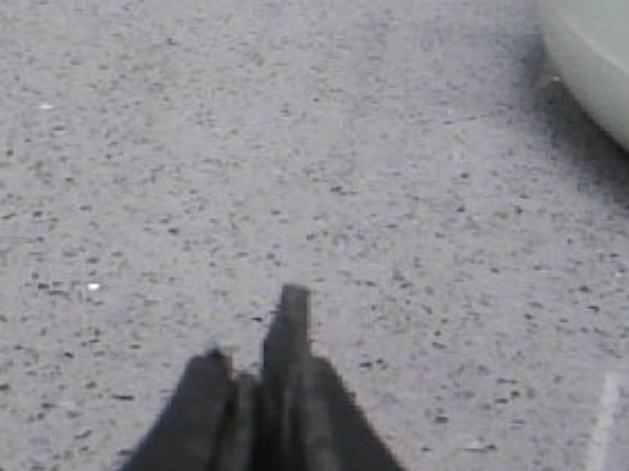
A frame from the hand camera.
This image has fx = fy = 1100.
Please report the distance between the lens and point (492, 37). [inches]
Estimated at 16.2 in.
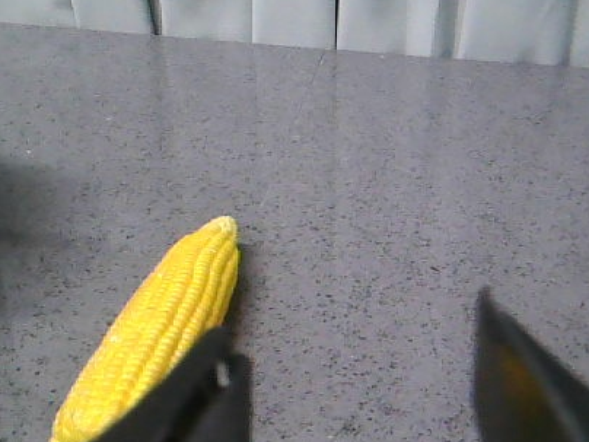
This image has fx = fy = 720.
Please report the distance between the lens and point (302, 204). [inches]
Estimated at 20.2 in.
